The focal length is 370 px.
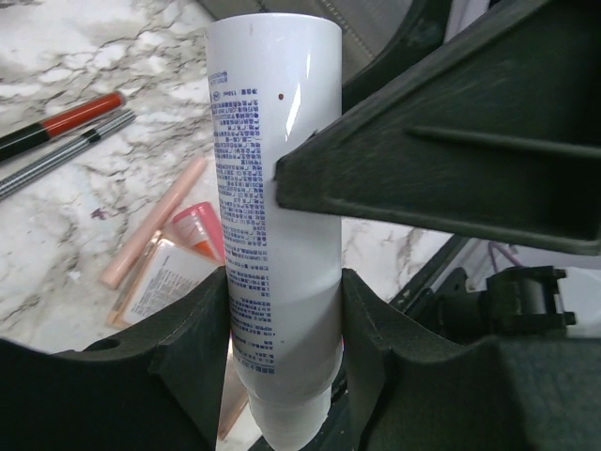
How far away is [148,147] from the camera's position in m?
0.300

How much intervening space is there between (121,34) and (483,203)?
0.340m

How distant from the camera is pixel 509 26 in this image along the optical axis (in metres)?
0.078

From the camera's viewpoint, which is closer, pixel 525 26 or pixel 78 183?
pixel 525 26

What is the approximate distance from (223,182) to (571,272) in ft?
1.304

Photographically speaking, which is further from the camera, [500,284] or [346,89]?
[500,284]

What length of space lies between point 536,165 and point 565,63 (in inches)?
0.90

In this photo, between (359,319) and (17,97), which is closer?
(359,319)

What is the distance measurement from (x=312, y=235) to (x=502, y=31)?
70 mm

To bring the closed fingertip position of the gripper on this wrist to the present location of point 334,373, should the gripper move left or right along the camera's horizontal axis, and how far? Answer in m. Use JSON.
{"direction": "right", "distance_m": 0.019}

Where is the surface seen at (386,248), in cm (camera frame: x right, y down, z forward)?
(10.4, 2.3, 46.2)

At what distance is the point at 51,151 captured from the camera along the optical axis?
24.7 centimetres

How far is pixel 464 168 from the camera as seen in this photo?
0.291ft

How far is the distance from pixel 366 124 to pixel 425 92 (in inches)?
0.61

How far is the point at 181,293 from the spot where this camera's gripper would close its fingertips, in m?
0.133

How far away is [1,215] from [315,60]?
23.0cm

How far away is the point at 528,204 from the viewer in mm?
89

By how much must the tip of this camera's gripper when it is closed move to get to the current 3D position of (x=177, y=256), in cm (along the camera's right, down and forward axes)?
(-8.1, 0.0, 10.6)

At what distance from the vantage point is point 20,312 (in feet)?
0.717

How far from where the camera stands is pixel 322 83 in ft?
0.348

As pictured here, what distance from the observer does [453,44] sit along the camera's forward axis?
83 mm

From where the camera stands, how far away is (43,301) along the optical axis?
0.227 m

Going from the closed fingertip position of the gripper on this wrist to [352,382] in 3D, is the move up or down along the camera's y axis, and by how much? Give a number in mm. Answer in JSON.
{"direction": "down", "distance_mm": 27}

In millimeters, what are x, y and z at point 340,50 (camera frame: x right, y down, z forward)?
(11, -56, 113)

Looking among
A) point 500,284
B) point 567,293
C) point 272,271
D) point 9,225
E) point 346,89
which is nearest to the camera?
point 272,271

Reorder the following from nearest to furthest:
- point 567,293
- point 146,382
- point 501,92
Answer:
point 146,382
point 501,92
point 567,293

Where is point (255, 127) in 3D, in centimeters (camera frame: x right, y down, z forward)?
(-1.3, -2.9, 10.3)
